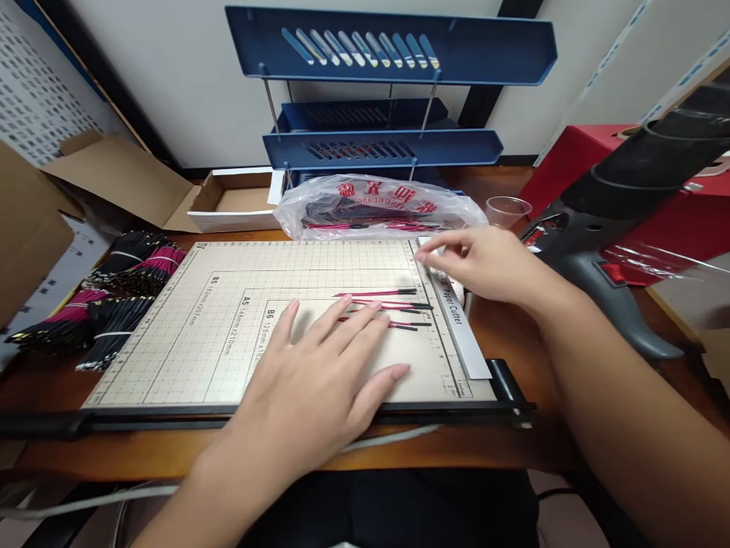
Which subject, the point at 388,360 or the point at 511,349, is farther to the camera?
the point at 511,349

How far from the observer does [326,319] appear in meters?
0.21

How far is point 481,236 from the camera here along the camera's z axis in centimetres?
21.5

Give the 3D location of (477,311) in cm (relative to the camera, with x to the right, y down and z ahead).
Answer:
(13.6, 6.1, 30.6)

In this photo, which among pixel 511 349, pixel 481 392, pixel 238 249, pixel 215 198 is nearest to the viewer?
pixel 481 392

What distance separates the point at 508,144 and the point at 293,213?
60.9 centimetres

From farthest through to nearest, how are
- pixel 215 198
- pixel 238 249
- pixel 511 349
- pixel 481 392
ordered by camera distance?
pixel 215 198 → pixel 238 249 → pixel 511 349 → pixel 481 392

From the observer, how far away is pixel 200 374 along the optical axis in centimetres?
19.6

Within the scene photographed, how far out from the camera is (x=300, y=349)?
0.18 meters

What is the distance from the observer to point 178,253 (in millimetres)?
329

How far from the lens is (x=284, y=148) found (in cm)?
32.7

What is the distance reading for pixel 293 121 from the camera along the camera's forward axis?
48.5 centimetres

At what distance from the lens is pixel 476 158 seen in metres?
0.37

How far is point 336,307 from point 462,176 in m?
0.64

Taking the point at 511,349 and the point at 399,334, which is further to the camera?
the point at 511,349

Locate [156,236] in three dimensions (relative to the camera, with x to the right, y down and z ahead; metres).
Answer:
(-0.315, -0.074, 0.343)

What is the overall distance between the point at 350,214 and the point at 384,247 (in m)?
0.16

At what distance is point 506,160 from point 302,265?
2.291 feet

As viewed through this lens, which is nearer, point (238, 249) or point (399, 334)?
point (399, 334)

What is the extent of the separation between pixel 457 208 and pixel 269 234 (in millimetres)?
308

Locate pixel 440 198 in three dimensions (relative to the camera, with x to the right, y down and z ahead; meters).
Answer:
(0.108, -0.146, 0.365)

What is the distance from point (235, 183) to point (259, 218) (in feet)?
0.70

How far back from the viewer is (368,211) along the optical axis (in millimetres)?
450
